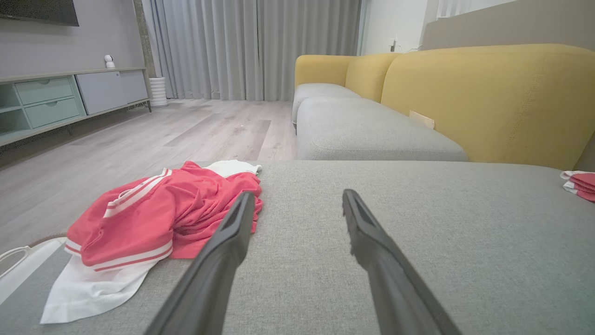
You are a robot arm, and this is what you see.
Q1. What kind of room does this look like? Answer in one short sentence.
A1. It looks like a living room with a wooden floor and long curtains.

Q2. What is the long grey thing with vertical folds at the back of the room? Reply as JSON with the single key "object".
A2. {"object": "curtain"}

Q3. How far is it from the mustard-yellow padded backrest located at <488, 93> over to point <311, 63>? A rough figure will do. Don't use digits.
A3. Ninety-four inches

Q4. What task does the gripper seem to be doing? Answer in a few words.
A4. Probably handling or folding clothes

